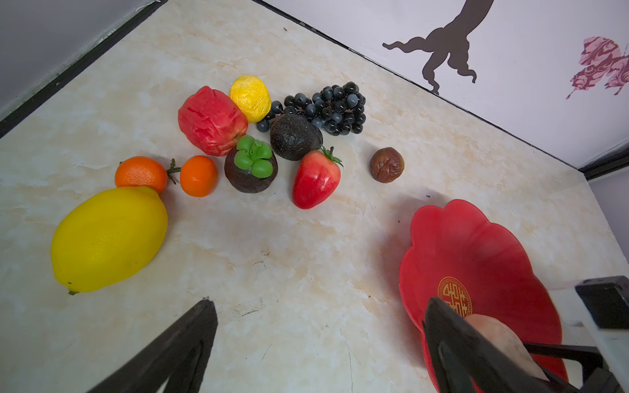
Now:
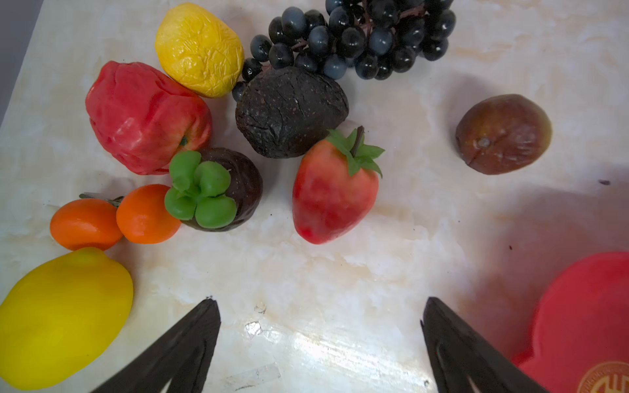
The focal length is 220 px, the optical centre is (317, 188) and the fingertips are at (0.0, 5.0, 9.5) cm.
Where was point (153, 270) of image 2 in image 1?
[178, 223]
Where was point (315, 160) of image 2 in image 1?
[312, 156]
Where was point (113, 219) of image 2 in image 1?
[166, 177]
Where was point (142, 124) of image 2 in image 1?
[229, 116]
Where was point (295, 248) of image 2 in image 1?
[289, 214]
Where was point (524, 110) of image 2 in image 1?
[393, 151]
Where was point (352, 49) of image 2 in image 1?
[326, 116]
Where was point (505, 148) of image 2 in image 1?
[389, 166]
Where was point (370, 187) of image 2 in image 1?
[337, 175]
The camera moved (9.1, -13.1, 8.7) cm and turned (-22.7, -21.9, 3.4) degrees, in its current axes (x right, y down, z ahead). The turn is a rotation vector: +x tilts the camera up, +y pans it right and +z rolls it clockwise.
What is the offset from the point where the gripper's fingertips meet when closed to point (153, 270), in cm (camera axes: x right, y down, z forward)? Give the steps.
In image 1: (178, 223)
Lens distortion: small
Without the rotation = (178, 223) rotated by (22.7, 21.9, -3.4) degrees = (276, 140)
Disparity in y = 140 - 270 = -130 px
Pixels from centre = 140 - 188 = -48 px
Depth = (focal length × move down - pixels from centre × move ahead) / disparity = (220 × (-13.1) - (-48) × 8.7) / (-130) = (-2882 - (-417.6)) / (-130) = -2464.4 / (-130) = 19.0 cm
Right of the camera ≈ -14.2 cm
Down from the camera ≈ 6.6 cm
From the fingertips = (right, down, depth) - fingertips = (-14.2, 6.6, 19.0) - (0.0, 5.0, 9.5) = (-14.2, 1.6, 9.5) cm
Between the fingers? no
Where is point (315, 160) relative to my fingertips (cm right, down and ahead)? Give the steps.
In image 1: (312, 156)
Lens distortion: small
Without the rotation = (312, 156) rotated by (22.7, 21.9, -3.4) degrees = (402, 46)
Disparity in y = 46 - 160 = -114 px
Pixels from centre = 46 - 188 = -142 px
Depth = (focal length × move down - pixels from centre × move ahead) / disparity = (220 × (-13.1) - (-142) × 8.7) / (-114) = (-2882 - (-1235.4)) / (-114) = -1646.6 / (-114) = 14.4 cm
Right of the camera = (x - centre x) × depth / focal length = (315 - 317) × 14.4 / 220 = -0.1 cm
Down from the camera = (y - centre y) × depth / focal length = (160 - 188) × 14.4 / 220 = -1.8 cm
From the fingertips = (right, down, depth) - fingertips = (-0.1, -1.8, 14.4) - (0.0, 5.0, 9.5) = (-0.1, -6.8, 4.9) cm
Between the fingers? no
